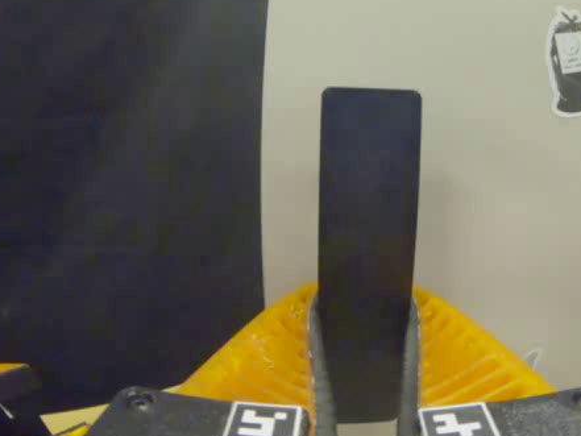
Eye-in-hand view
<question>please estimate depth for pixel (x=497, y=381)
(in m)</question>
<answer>0.085 m</answer>
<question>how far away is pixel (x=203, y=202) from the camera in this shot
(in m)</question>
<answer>0.630 m</answer>
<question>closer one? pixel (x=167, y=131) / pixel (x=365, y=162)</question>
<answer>pixel (x=365, y=162)</answer>
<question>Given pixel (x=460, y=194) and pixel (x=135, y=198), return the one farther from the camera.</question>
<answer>pixel (x=135, y=198)</answer>
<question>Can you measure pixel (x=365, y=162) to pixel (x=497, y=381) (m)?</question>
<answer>0.076 m</answer>
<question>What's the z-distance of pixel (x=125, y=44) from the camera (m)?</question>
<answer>0.515 m</answer>
